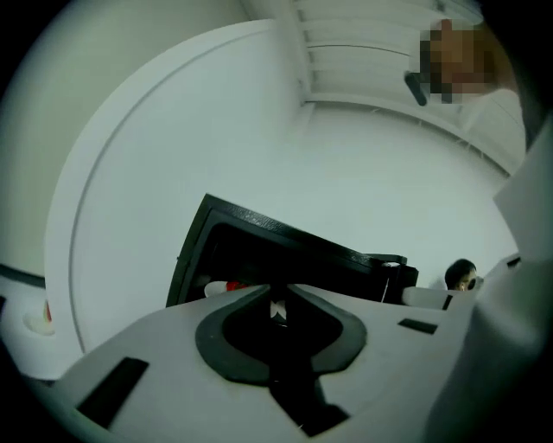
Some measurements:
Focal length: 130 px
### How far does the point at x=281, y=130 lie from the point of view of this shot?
39.4 in

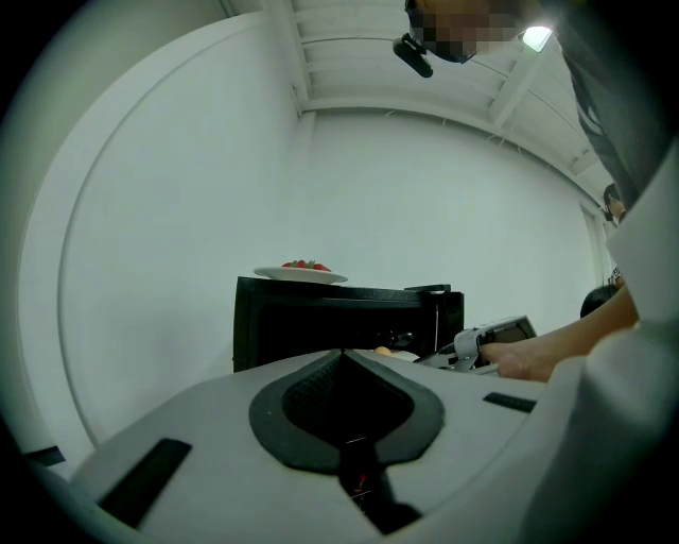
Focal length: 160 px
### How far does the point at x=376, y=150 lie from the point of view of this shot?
41.8 in

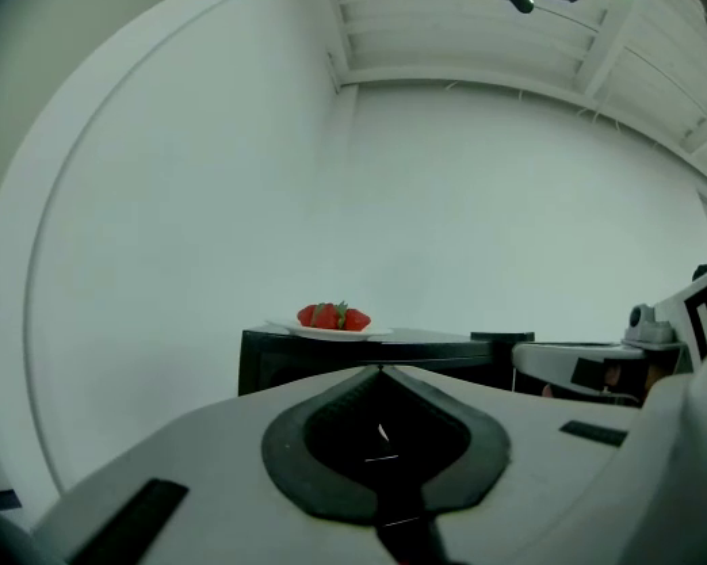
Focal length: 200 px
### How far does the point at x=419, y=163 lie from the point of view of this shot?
38.7 in

